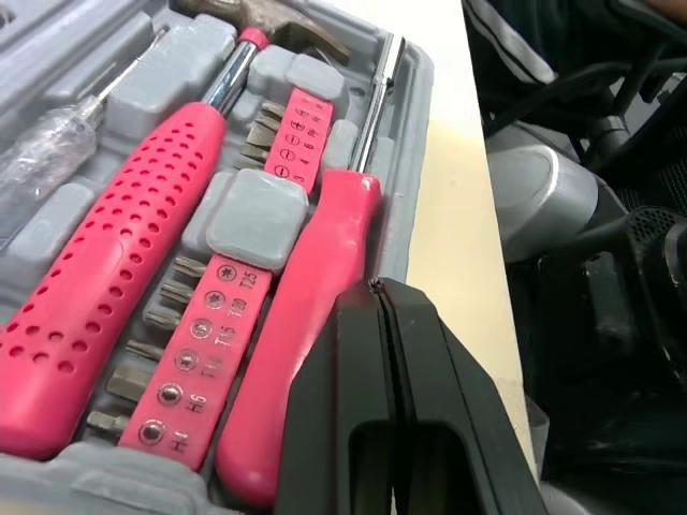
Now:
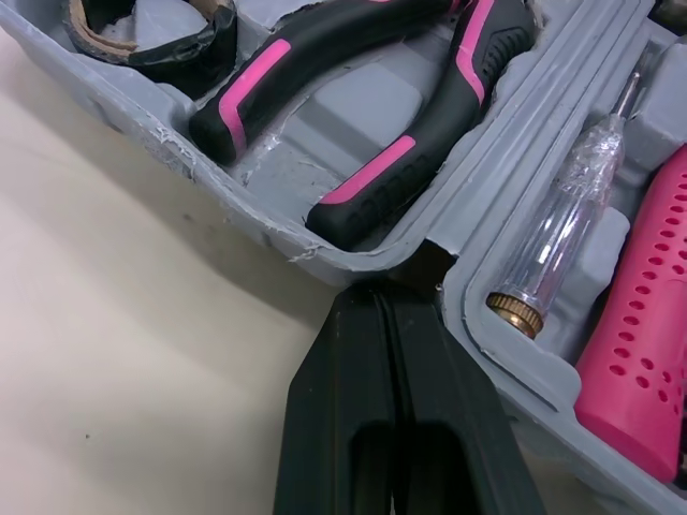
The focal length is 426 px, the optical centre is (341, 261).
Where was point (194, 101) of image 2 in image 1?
out of view
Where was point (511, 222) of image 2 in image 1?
out of view
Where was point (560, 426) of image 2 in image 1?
out of view
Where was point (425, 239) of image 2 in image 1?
out of view
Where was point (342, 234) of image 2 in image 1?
out of view
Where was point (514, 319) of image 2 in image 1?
out of view
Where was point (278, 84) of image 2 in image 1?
out of view
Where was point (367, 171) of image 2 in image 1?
out of view
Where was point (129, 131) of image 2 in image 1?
out of view
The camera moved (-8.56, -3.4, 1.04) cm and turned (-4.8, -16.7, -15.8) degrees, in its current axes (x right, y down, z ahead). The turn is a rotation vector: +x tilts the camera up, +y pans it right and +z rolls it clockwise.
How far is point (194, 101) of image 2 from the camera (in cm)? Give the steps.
In image 1: out of view, so can't triangulate
Depth by eye ~ 10.3 cm
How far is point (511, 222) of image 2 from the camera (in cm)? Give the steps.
In image 1: out of view, so can't triangulate
Depth by eye ~ 9.0 cm
